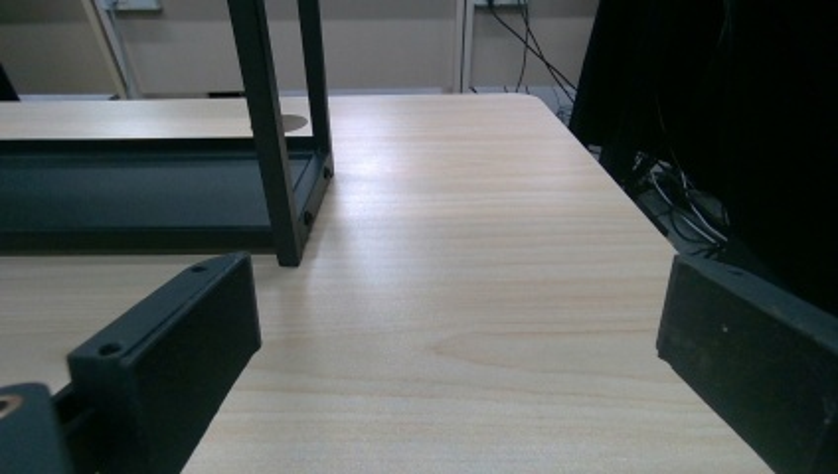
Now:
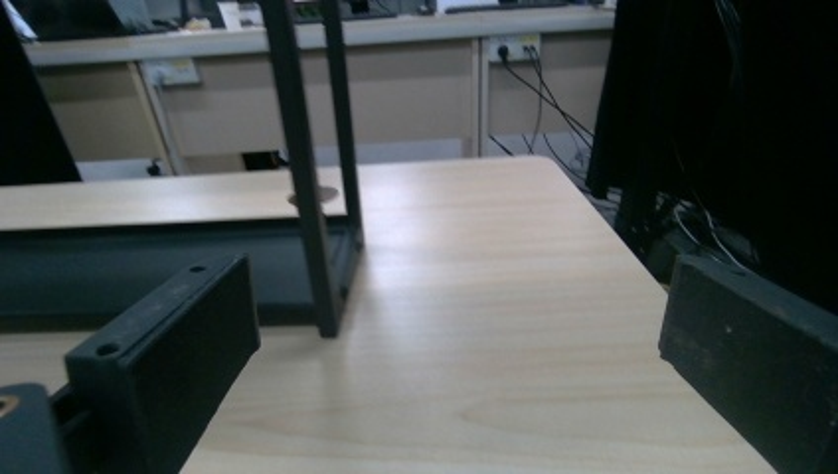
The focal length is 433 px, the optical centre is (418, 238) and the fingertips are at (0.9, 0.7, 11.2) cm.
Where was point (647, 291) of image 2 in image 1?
[637, 227]
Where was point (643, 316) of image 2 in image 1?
[633, 252]
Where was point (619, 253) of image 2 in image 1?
[608, 189]
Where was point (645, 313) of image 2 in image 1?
[635, 248]
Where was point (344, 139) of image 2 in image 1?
[314, 72]
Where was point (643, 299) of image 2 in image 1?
[633, 234]
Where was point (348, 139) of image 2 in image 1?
[321, 67]
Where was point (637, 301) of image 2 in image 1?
[627, 236]
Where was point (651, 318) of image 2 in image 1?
[641, 255]
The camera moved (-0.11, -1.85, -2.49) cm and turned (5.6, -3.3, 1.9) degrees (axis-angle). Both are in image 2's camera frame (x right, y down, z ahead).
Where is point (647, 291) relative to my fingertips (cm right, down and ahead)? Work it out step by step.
Same point in image 1: (637, 227)
Lens distortion: small
With the camera's turn undone = (637, 227) rotated by (-5.6, 3.3, -1.9) degrees = (670, 262)
Disparity in y = 262 - 291 = -29 px
Pixels from centre = 262 - 238 = 24 px
Depth = (focal length * move down - pixels from centre * move ahead) / disparity = (433 * (-1.85) - 24 * (-2.49)) / (-29) = (-801.05 - (-59.76)) / (-29) = -741.29 / (-29) = 25.6 cm
Right of the camera = (x - centre x) * depth / focal length = (647 - 418) * 25.6 / 433 = 13.5 cm
Down from the camera = (y - centre y) * depth / focal length = (291 - 238) * 25.6 / 433 = 3.1 cm
From the fingertips = (right, down, depth) - fingertips = (13.5, 3.1, 25.6) - (0.9, 0.7, 11.2) = (12.6, 2.4, 14.4) cm
Is that point where the fingertips would close? no
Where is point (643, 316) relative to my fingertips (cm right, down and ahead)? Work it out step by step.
Same point in image 1: (633, 252)
Lens distortion: small
With the camera's turn undone = (633, 252) rotated by (-5.6, 3.3, -1.9) degrees = (668, 288)
Disparity in y = 288 - 316 = -28 px
Pixels from centre = 288 - 238 = 50 px
Depth = (focal length * move down - pixels from centre * move ahead) / disparity = (433 * (-1.85) - 50 * (-2.49)) / (-28) = (-801.05 - (-124.5)) / (-28) = -676.55 / (-28) = 24.2 cm
Right of the camera = (x - centre x) * depth / focal length = (643 - 418) * 24.2 / 433 = 12.6 cm
Down from the camera = (y - centre y) * depth / focal length = (316 - 238) * 24.2 / 433 = 4.4 cm
From the fingertips = (right, down, depth) - fingertips = (12.6, 4.4, 24.2) - (0.9, 0.7, 11.2) = (11.7, 3.7, 13.0) cm
Is that point where the fingertips would close? no
